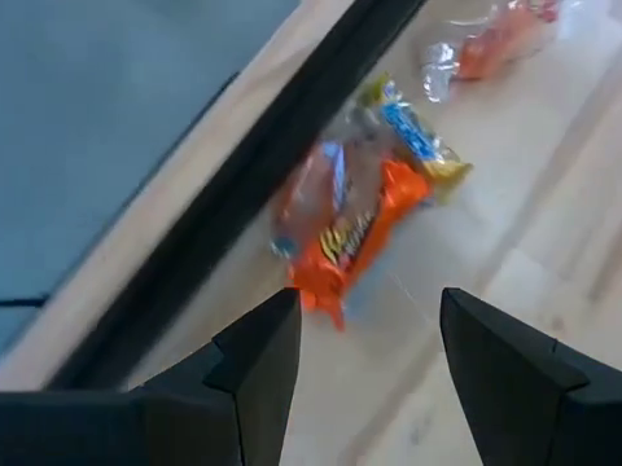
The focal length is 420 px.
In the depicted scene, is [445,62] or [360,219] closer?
[360,219]

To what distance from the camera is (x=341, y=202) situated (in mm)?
158

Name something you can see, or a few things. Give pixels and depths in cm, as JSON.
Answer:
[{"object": "orange-wrapped candy", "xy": [349, 227], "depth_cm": 15.2}]

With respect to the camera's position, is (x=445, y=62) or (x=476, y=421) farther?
(x=445, y=62)

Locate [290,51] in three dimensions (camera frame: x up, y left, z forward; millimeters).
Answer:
(75, 8, 175)

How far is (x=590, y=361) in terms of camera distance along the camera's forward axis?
0.064 metres

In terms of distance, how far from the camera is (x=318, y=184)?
0.547 ft

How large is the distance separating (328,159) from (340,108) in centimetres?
2.4

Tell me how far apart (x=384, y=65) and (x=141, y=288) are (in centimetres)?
13.5

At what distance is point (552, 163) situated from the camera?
177 mm

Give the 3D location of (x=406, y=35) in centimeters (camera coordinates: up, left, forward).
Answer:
(8.8, -4.2, 18.3)

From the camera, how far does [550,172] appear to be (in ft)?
0.579

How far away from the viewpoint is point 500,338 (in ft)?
0.241

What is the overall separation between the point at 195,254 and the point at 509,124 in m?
0.144

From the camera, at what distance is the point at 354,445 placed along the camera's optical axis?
0.166 meters

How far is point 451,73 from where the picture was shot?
18.0 centimetres

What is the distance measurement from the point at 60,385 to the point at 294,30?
0.166 metres
